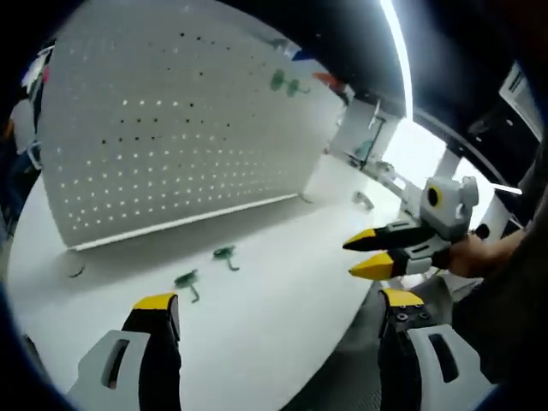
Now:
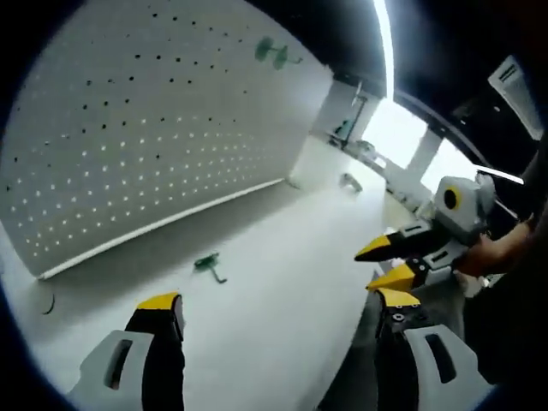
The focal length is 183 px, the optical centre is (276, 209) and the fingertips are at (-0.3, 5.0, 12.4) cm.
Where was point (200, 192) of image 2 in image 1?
[215, 200]
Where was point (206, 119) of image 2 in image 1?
[222, 138]
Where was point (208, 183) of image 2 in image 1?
[222, 193]
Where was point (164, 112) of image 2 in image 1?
[187, 131]
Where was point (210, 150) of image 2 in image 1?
[224, 164]
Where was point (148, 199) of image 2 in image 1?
[169, 201]
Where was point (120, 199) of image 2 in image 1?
[145, 198]
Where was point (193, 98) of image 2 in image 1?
[212, 121]
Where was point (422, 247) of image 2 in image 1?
[406, 241]
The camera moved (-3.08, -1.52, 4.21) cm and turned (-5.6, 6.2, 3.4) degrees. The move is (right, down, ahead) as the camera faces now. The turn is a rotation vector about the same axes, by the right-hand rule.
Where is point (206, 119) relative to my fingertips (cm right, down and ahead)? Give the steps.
Same point in image 1: (222, 138)
Lens distortion: too large to triangulate
Depth by eye ≈ 22.7 cm
Right of the camera ≈ -10.1 cm
Down from the camera ≈ -13.0 cm
Offset = (right, down, depth) - fingertips = (-10.1, -13.0, 22.7) - (-0.3, 5.0, 12.4) = (-9.8, -18.0, 10.3) cm
Would closing now pinch that exact spot? no
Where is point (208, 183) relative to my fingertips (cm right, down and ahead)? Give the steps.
Same point in image 1: (222, 193)
Lens distortion: too large to triangulate
Depth by eye ≈ 31.8 cm
Right of the camera ≈ -12.6 cm
Down from the camera ≈ -4.7 cm
Offset = (right, down, depth) - fingertips = (-12.6, -4.7, 31.8) - (-0.3, 5.0, 12.4) = (-12.3, -9.7, 19.4) cm
Would closing now pinch that exact spot? no
